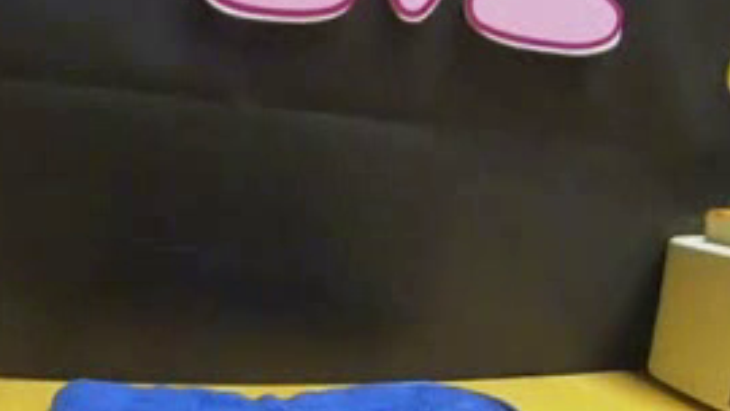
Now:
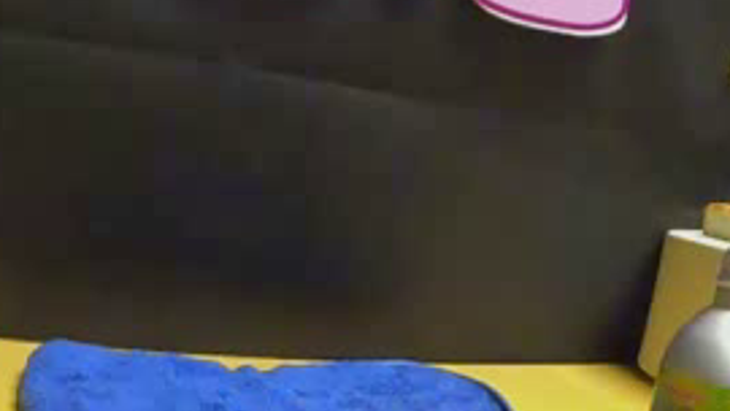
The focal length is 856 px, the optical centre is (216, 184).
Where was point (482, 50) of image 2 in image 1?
[482, 74]
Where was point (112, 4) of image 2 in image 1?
[118, 47]
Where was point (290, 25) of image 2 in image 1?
[295, 60]
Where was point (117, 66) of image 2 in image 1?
[126, 107]
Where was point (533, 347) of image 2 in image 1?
[546, 360]
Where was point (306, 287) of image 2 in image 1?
[322, 315]
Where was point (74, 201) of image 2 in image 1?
[90, 241]
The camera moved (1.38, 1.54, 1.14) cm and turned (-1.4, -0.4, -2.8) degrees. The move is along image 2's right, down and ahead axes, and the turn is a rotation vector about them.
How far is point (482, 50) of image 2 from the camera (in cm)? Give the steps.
Match in image 1: (482, 74)
Lens distortion: too large to triangulate
Depth: about 66.6 cm
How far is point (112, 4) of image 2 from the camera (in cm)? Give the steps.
Match in image 1: (118, 47)
Lens distortion: too large to triangulate
Depth: about 61.2 cm
